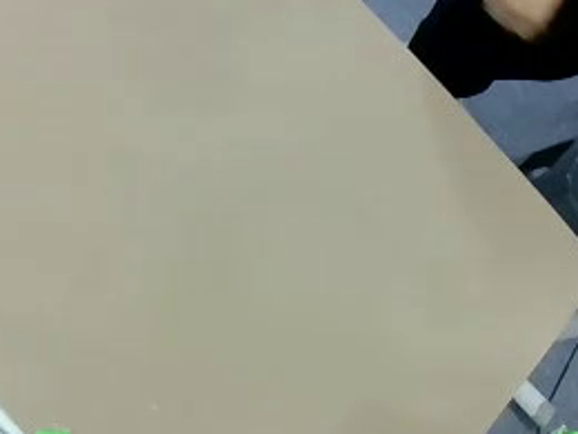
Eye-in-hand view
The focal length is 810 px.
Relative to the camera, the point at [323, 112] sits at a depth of 34.4 inches.
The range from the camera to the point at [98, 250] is 29.9 inches.
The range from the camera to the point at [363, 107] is 35.1 inches.
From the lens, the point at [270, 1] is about 35.1 inches away.
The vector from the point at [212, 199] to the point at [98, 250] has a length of 5.0 inches.
